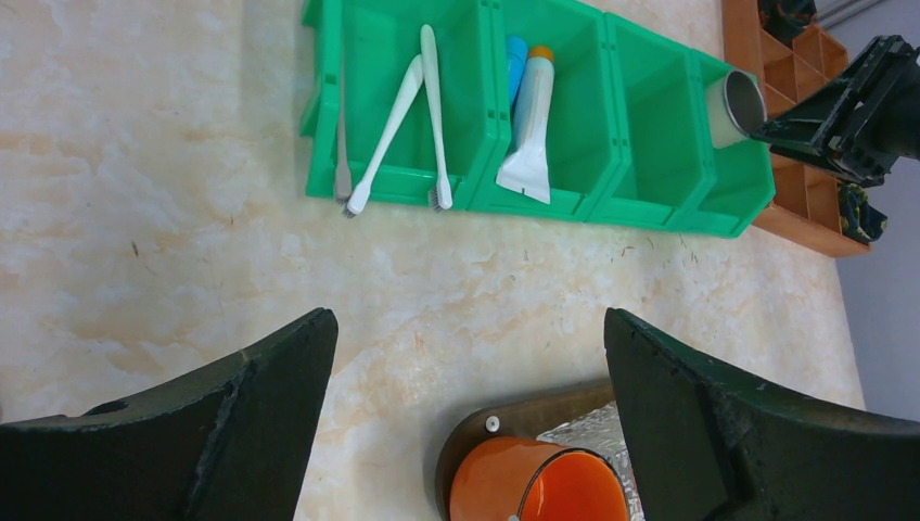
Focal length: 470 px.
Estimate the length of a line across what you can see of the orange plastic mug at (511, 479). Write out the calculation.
True span ≈ 10.6 cm
Edge pixels: (454, 479), (616, 479)
Span in the image = 616 - 454 = 162 px
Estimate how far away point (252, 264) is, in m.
0.31
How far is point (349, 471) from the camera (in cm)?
31.8
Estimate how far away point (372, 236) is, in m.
0.35
